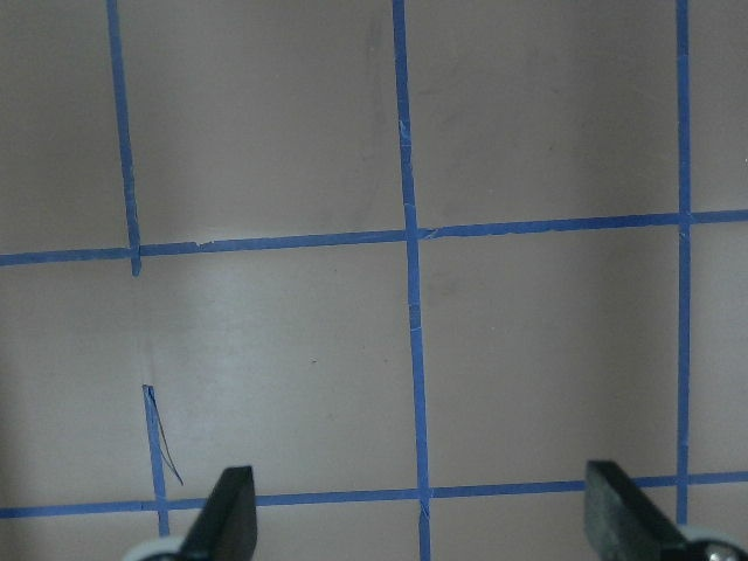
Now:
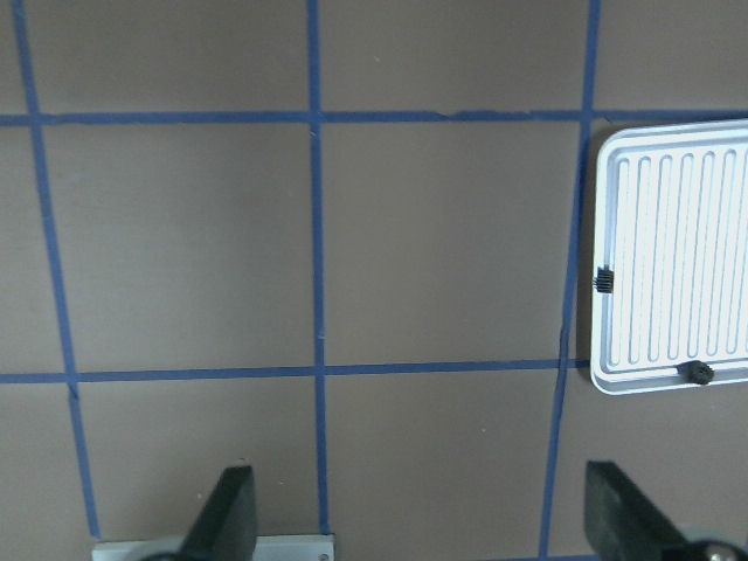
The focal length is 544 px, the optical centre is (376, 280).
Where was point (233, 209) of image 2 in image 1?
[599, 312]
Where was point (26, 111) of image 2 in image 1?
[405, 227]
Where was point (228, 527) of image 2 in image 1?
on the gripper
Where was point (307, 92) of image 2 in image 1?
[678, 195]
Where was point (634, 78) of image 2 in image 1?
out of view
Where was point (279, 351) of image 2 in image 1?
[640, 459]
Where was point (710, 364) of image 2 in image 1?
out of view
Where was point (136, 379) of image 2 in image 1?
[487, 494]
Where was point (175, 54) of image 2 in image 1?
[552, 167]
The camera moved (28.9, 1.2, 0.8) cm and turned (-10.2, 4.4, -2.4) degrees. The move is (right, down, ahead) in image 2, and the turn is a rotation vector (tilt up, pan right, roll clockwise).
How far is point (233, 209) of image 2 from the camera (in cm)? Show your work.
Same point in image 1: (599, 312)
Lens distortion: small
Without the rotation = (599, 312) rotated by (10.2, -4.4, 2.4) degrees = (553, 224)
Disparity in x = 553 − 233 = 320 px
Pixels from centre = 553 − 376 = 177 px
Depth = (focal length × move right − pixels from centre × move ahead) ÷ disparity = (544 × 28.9 − 177 × 0.8) ÷ 320 = (15721.6 − 141.6) ÷ 320 = 15580 ÷ 320 = 48.7 cm
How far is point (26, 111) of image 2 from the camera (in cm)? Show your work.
Same point in image 1: (405, 227)
Lens distortion: small
Without the rotation = (405, 227) rotated by (10.2, -4.4, 2.4) degrees = (368, 127)
Disparity in x = 368 − 26 = 342 px
Pixels from centre = 368 − 376 = -8 px
Depth = (focal length × move right − pixels from centre × move ahead) ÷ disparity = (544 × 28.9 − (-8) × 0.8) ÷ 342 = (15721.6 − (-6.4)) ÷ 342 = 15728 ÷ 342 = 46.0 cm
